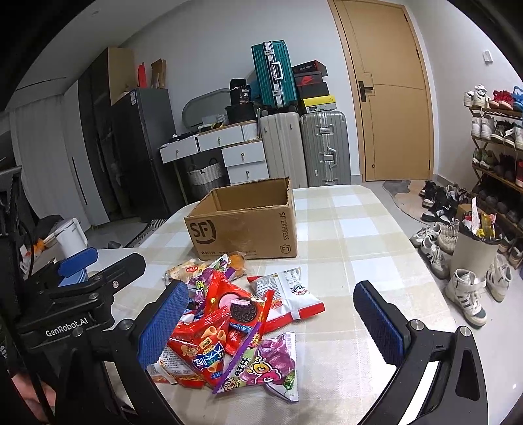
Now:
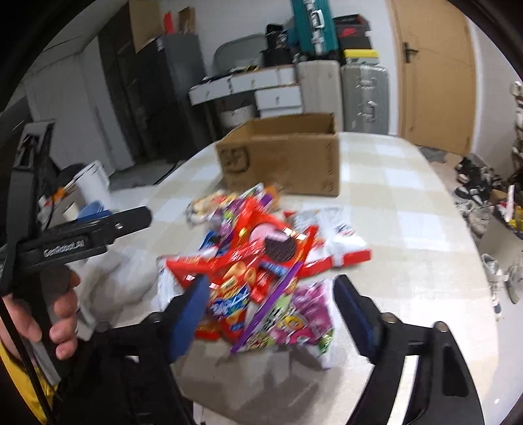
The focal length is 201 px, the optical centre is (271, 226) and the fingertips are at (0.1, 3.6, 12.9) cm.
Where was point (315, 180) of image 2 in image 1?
[274, 245]
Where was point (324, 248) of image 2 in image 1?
[282, 307]
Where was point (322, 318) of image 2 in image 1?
[284, 363]
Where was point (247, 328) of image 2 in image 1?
[224, 374]
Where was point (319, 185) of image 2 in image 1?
[278, 249]
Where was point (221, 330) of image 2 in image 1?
[204, 378]
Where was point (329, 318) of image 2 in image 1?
[290, 362]
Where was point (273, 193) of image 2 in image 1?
[238, 260]
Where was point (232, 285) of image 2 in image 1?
[208, 343]
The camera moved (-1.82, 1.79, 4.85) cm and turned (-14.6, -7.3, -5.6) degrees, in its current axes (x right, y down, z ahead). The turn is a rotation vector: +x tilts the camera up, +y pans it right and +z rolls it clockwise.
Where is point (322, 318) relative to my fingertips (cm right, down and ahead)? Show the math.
In image 1: (284, 363)
Lens distortion: too large to triangulate
Estimated depth ≈ 16.2 cm
Right of the camera ≈ 4.6 cm
Down from the camera ≈ 8.3 cm
Offset = (right, down, depth) - fingertips = (4.6, 8.3, 16.2) - (0.1, 3.6, 12.9) = (4.5, 4.7, 3.3) cm
Between the fingers? no
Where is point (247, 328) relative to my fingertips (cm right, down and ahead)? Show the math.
In image 1: (224, 374)
Lens distortion: too large to triangulate
Estimated depth ≈ 15.5 cm
Right of the camera ≈ -2.0 cm
Down from the camera ≈ 8.7 cm
Offset = (right, down, depth) - fingertips = (-2.0, 8.7, 15.5) - (0.1, 3.6, 12.9) = (-2.1, 5.1, 2.6) cm
Between the fingers? no
